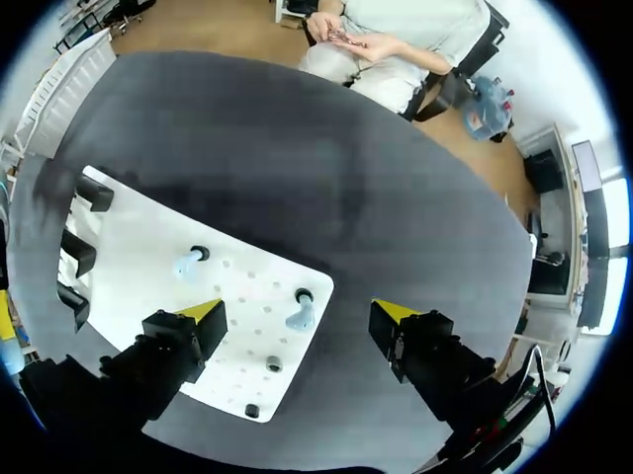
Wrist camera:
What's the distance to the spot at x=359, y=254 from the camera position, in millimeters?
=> Looks like 163 millimeters.
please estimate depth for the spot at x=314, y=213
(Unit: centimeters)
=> 16.2 centimeters or so.
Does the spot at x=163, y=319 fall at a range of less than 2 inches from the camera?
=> No
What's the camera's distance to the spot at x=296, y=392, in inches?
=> It's about 5.7 inches away.
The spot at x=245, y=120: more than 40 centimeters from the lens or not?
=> No
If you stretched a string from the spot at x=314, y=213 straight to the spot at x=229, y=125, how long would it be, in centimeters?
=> I get 11.0 centimeters.
